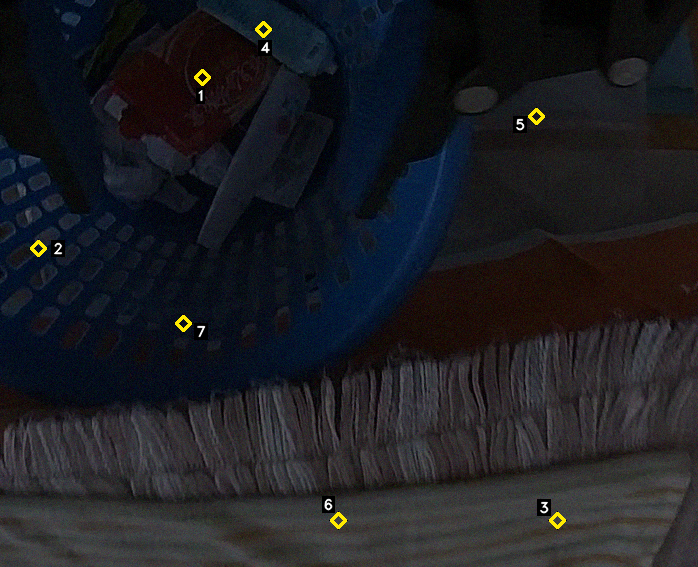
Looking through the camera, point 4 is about 34.9 cm away.
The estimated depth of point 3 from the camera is 16.9 cm.
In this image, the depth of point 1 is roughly 33.8 cm.
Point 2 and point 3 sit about 29.1 cm from each other.
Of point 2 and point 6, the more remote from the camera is point 2.
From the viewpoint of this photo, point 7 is 26.9 cm away.
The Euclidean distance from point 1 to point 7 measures 17.5 cm.
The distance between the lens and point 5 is 43.2 cm.
